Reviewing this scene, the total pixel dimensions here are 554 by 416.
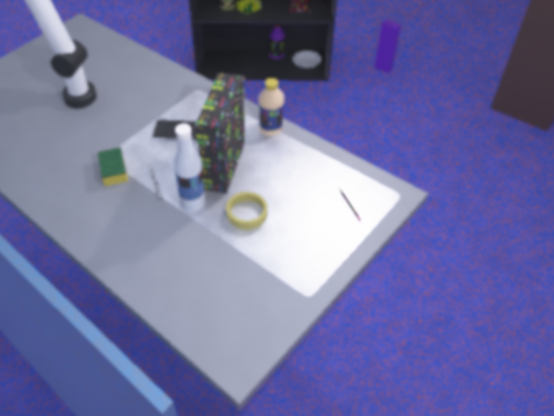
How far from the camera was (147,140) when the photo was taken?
1.485 meters

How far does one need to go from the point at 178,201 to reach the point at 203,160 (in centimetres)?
12.6

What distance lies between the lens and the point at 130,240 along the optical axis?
127.5 cm

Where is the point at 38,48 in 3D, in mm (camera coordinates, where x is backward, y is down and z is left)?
(-1753, -514, 768)

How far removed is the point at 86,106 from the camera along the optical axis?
156.1cm

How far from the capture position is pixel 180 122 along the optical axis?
152.1 centimetres

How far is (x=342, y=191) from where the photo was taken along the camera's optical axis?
4.513 ft

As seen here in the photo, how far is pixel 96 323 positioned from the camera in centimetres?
194.8

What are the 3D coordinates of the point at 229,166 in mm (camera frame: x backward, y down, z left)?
(-1342, -96, 115)

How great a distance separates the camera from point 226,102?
1.261m

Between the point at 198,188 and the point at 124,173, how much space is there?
0.212 m

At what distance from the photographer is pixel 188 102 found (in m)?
1.587

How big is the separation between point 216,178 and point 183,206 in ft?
0.328
